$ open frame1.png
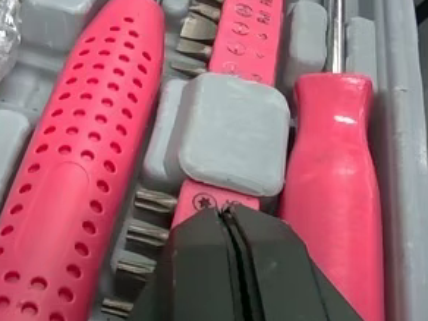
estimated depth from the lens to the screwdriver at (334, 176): 12.1 centimeters
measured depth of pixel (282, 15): 16.6 centimeters
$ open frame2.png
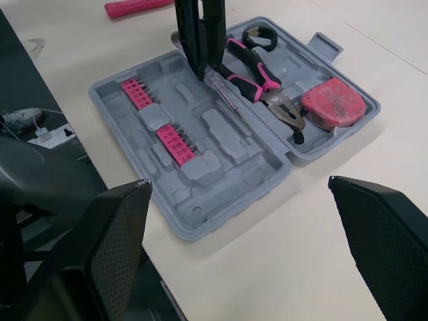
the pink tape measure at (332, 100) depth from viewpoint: 27.8 centimeters
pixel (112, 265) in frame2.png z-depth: 6.6 centimeters
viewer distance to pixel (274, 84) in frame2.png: 29.1 centimeters
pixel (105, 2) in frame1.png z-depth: 14.4 centimeters
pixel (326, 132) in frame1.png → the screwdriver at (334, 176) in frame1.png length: 1.3 centimeters
